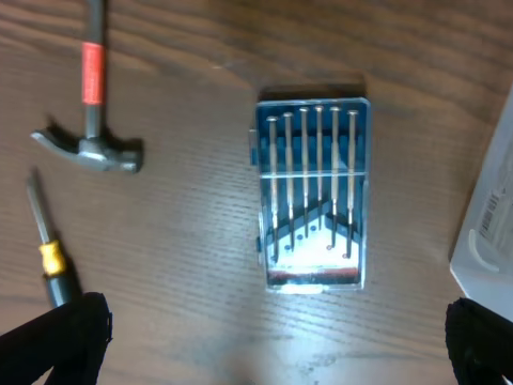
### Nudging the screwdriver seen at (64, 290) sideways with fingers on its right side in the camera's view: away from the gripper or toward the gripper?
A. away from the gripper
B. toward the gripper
A

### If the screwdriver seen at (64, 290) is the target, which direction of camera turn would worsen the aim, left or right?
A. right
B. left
A

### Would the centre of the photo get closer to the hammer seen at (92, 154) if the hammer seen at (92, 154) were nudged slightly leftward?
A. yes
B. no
B

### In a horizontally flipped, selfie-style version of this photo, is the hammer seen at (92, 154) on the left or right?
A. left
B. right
B

